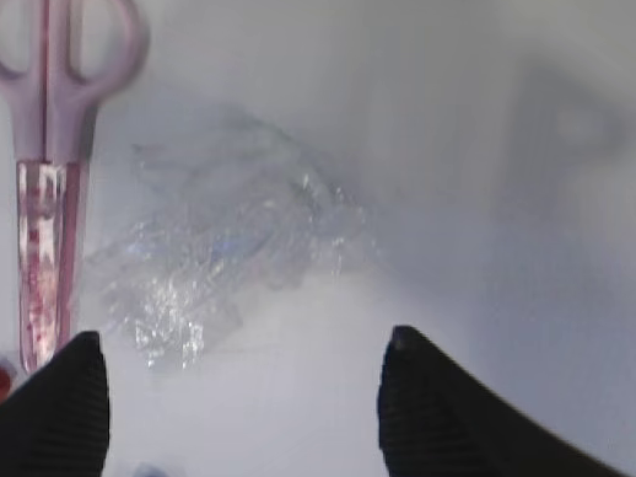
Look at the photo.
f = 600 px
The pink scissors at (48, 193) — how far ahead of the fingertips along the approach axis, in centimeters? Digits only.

7.4

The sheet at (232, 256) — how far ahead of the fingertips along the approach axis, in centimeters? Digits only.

6.6

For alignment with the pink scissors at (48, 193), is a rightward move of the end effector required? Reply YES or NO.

NO

